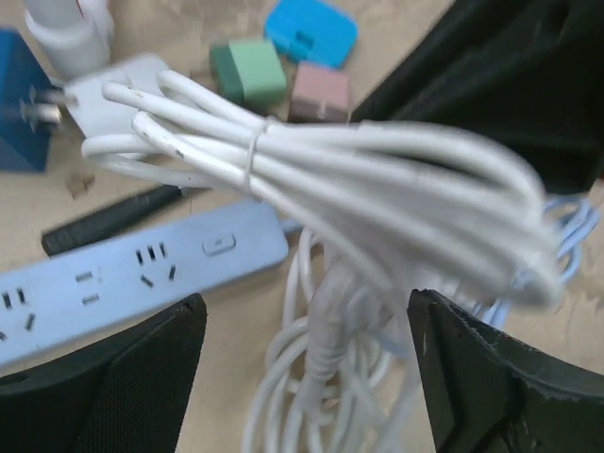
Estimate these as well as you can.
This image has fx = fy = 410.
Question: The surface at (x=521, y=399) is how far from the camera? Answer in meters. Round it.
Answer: 0.06

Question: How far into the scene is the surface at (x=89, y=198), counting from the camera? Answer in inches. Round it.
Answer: 10

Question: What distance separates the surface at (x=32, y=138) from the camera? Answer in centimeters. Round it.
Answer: 24

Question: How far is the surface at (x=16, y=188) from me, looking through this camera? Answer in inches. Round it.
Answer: 10

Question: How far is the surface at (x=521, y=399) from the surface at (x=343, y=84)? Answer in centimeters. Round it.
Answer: 26

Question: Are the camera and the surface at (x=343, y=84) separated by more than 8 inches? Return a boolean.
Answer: True

